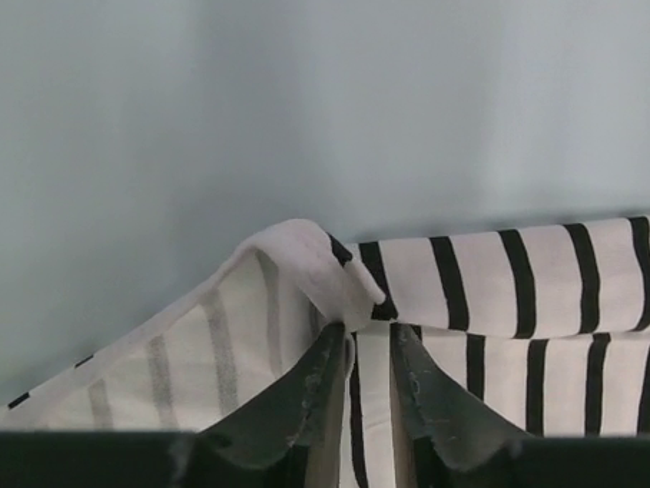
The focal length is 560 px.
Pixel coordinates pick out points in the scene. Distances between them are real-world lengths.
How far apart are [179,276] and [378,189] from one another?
2.41 inches

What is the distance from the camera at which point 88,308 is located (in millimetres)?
168

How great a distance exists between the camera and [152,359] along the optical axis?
159 mm

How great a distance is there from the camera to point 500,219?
159 mm

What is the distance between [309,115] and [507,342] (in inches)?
3.30

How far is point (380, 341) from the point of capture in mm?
156

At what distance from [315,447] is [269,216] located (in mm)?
95

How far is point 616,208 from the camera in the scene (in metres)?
0.158

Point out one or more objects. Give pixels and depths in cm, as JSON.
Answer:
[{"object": "striped cloth", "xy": [596, 282], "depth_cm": 15.3}]

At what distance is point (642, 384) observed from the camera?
6.48 inches

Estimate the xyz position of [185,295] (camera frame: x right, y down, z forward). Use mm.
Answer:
(-37, 14, 157)

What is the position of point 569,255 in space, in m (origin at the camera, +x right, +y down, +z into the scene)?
(0.067, 0.003, 0.153)

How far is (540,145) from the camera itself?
15.4 centimetres

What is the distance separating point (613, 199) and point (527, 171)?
0.027m

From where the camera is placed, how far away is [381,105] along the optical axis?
153mm
